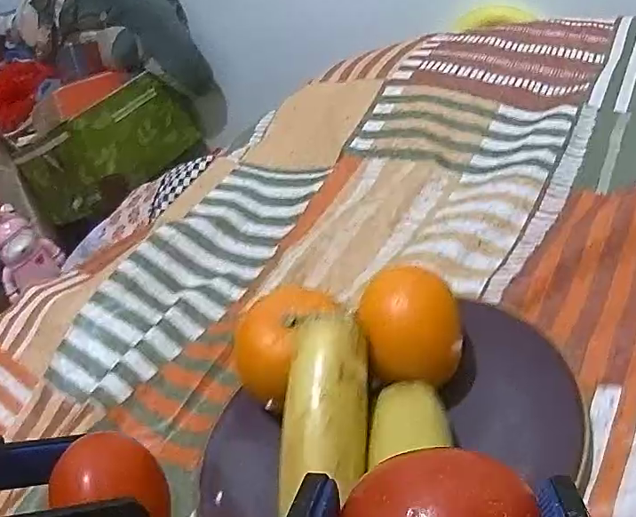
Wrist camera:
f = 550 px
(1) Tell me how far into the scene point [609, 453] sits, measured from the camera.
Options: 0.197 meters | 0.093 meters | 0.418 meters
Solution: 0.197 meters
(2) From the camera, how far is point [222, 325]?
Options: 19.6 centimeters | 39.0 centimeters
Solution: 39.0 centimeters
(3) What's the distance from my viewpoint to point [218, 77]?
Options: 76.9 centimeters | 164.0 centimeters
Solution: 164.0 centimeters
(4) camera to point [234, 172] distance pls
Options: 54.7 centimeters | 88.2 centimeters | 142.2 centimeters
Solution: 54.7 centimeters
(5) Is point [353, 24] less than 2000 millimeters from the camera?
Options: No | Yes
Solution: Yes
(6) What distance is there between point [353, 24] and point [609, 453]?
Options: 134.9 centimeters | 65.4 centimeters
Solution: 134.9 centimeters
